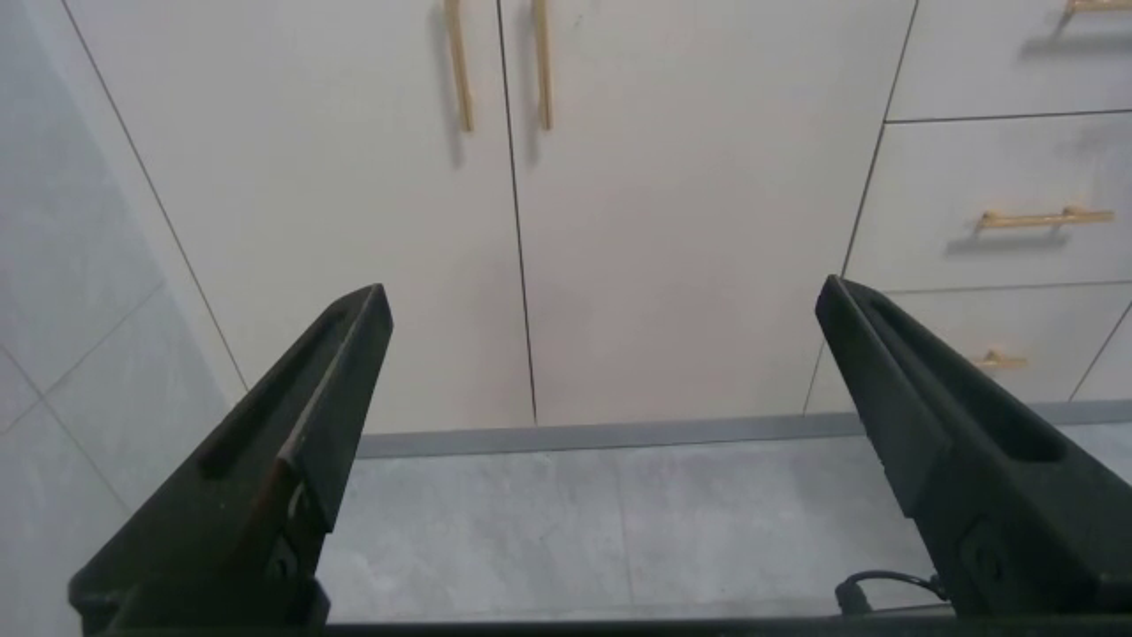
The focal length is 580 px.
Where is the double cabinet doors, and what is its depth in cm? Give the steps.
Pixel: (504, 211)
Edges: (168, 216), (853, 216)
Size in the image = 853 - 168 = 685 px
Real size ≈ 77.4 cm
Distance = focal length · real size / size in the image = 580 · 77.4 / 685 = 65.5 cm
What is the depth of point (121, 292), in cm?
59.6
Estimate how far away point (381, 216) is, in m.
0.639
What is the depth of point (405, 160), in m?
0.603
